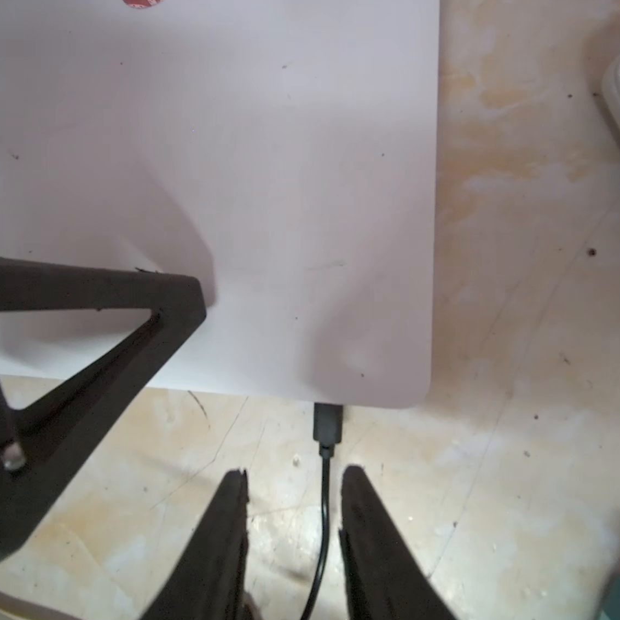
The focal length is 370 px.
From the lens, the charger plug is about 134 millimeters away.
Along the tool axis, the silver laptop sits beyond the tool tip by 79 millimeters.
To be in line with the silver laptop, the fingertips should slide 40 millimeters left.
